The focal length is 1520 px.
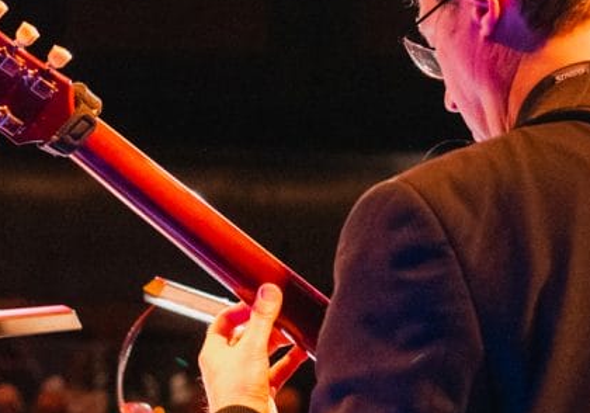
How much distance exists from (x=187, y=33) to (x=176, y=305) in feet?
25.0

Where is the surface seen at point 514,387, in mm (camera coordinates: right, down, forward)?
(169, 139, 1155)

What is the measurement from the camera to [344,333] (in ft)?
3.86

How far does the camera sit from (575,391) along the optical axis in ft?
3.78

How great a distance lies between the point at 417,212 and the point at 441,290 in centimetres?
6

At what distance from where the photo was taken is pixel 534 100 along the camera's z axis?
1.32m

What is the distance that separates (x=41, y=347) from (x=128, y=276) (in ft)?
3.34

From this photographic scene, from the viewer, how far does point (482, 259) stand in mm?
1155

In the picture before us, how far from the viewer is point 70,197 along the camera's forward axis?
32.6ft

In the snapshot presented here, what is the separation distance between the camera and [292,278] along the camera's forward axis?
1.66 meters

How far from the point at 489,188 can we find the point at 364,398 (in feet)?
0.63

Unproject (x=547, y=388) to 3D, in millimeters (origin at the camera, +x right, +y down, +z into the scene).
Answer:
(193, 139, 1150)

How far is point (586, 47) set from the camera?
134cm

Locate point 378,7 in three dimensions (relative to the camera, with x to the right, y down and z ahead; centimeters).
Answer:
(50, -119, 918)

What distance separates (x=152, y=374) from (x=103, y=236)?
1.43 meters

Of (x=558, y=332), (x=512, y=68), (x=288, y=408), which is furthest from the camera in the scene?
(x=288, y=408)

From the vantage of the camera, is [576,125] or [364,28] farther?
[364,28]

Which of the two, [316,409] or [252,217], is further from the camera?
[252,217]

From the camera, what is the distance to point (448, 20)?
54.6 inches

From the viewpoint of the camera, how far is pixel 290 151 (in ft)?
30.9

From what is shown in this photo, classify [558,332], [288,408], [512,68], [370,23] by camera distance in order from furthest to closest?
[370,23], [288,408], [512,68], [558,332]

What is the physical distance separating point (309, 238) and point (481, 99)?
27.1 feet

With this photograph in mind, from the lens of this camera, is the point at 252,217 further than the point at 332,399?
Yes
